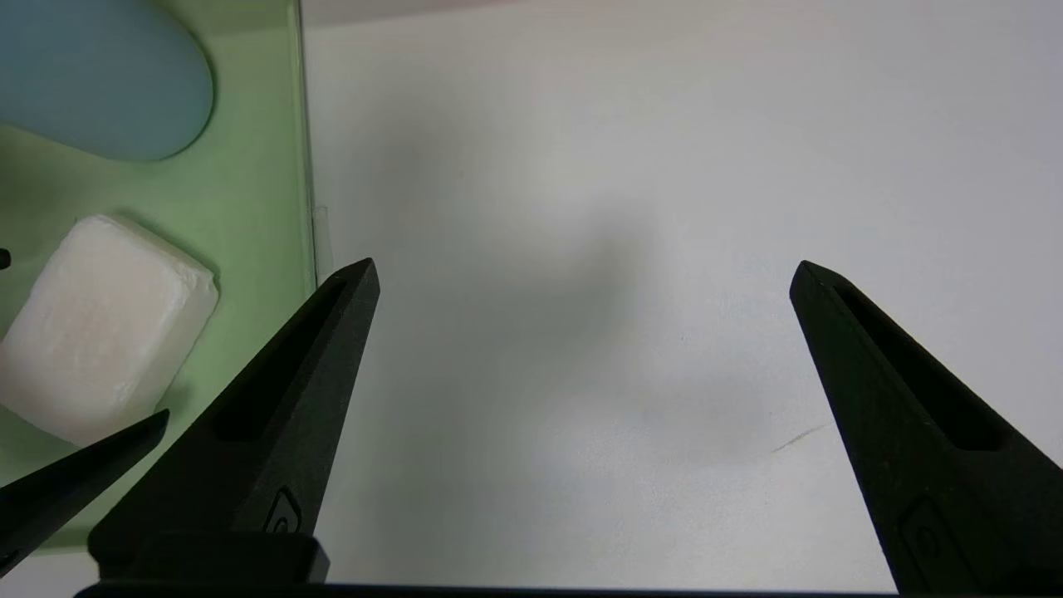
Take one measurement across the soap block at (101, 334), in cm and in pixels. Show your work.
Physical size ≈ 8.7 cm
Opposite edges: (44, 430), (159, 238)
Size in pixels = sqrt((159 - 44)^2 + (430 - 238)^2) = 224 px
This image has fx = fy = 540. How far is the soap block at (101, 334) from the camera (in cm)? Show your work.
Depth = focal length * physical size / size in pixels = 540 * 8.7 / 224 = 21.0 cm
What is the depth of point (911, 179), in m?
0.23
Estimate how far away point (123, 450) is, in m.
0.20
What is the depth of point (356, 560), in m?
0.23
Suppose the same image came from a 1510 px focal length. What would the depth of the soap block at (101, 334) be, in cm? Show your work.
Depth = focal length * physical size / size in pixels = 1510 * 8.7 / 224 = 58.6 cm
